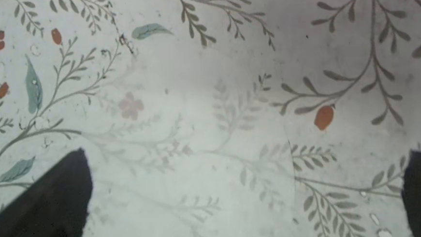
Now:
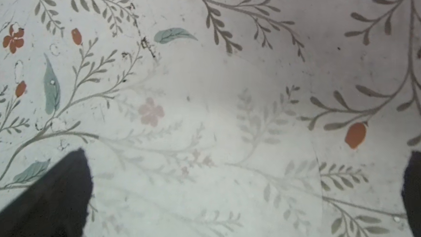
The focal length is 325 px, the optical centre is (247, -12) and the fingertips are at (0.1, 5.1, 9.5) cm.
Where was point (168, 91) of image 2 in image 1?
[147, 85]
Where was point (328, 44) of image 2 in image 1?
[297, 33]
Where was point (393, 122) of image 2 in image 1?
[358, 103]
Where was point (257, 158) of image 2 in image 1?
[233, 144]
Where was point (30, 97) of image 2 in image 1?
[12, 98]
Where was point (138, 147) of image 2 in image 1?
[120, 140]
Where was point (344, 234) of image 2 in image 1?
[316, 210]
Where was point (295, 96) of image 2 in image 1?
[267, 83]
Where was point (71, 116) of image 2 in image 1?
[54, 114]
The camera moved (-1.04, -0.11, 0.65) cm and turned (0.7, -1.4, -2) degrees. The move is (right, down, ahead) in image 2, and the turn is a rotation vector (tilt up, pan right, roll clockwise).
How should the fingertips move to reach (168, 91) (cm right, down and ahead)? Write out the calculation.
Same point in image 1: (147, 85)
Lens distortion: small
Without the rotation = (147, 85) rotated by (-0.7, 1.4, 2) degrees = (152, 85)
Parallax in x = 152 − 168 = -16 px
Pixels from centre = 152 − 247 = -95 px
Depth = (focal length × move right − pixels from centre × move ahead) / parallax = (325 × (-1.04) − (-95) × 0.65) / (-16) = (-338 − (-61.75)) / (-16) = -276.25 / (-16) = 17.3 cm
Right of the camera ≈ -4.2 cm
Down from the camera ≈ 5.1 cm
From the fingertips = (right, down, depth) − fingertips = (-4.2, 5.1, 17.3) − (0.1, 5.1, 9.5) = (-4.3, 0.0, 7.8) cm
Between the fingers? no
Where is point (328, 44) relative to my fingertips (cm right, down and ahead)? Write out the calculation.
Same point in image 1: (297, 33)
Lens distortion: small
Without the rotation = (297, 33) rotated by (-0.7, 1.4, 2) degrees = (304, 39)
Parallax in x = 304 − 328 = -24 px
Pixels from centre = 304 − 247 = 57 px
Depth = (focal length × move right − pixels from centre × move ahead) / parallax = (325 × (-1.04) − 57 × 0.65) / (-24) = (-338 − 37.05) / (-24) = -375.05 / (-24) = 15.6 cm
Right of the camera ≈ 3.9 cm
Down from the camera ≈ 2.5 cm
From the fingertips = (right, down, depth) − fingertips = (3.9, 2.5, 15.6) − (0.1, 5.1, 9.5) = (3.8, -2.6, 6.1) cm
Between the fingers? no
